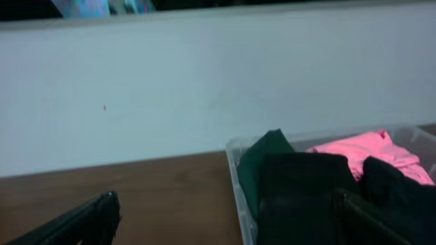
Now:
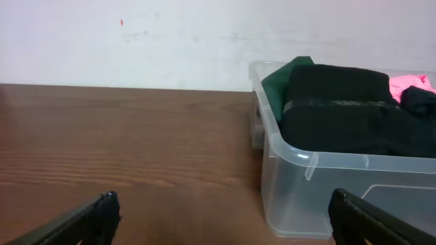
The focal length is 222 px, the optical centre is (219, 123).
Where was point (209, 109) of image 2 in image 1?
[197, 179]
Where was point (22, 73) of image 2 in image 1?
[12, 164]
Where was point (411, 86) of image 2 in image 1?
[370, 157]
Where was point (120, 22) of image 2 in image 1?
[104, 107]
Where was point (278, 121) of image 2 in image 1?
[255, 217]
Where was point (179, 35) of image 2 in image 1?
[161, 111]
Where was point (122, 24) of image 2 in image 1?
[106, 109]
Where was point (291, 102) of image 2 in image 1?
[264, 200]
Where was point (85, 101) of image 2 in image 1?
[77, 187]
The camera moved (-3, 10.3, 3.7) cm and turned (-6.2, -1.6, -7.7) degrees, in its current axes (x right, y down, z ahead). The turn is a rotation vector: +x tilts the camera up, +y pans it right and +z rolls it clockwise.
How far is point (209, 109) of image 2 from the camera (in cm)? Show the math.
Same point in image 1: (197, 179)
Lens distortion: small
With the camera's turn undone = (197, 179) rotated by (6.2, 1.6, 7.7) degrees = (198, 151)
Disparity in y = 151 - 109 = 42 px
Pixels from centre = 151 - 123 = 28 px
Depth = (focal length * move down - pixels from centre * move ahead) / disparity = (222 * 10.3 - 28 * 3.7) / 42 = (2286.6 - 103.6) / 42 = 2183 / 42 = 52.0 cm
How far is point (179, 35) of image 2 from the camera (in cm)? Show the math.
Same point in image 1: (161, 111)
Lens distortion: small
With the camera's turn undone = (161, 111) rotated by (6.2, 1.6, 7.7) degrees = (171, 80)
Disparity in y = 80 - 35 = 45 px
Pixels from centre = 80 - 123 = -43 px
Depth = (focal length * move down - pixels from centre * move ahead) / disparity = (222 * 10.3 - (-43) * 3.7) / 45 = (2286.6 - (-159.1)) / 45 = 2445.7 / 45 = 54.3 cm
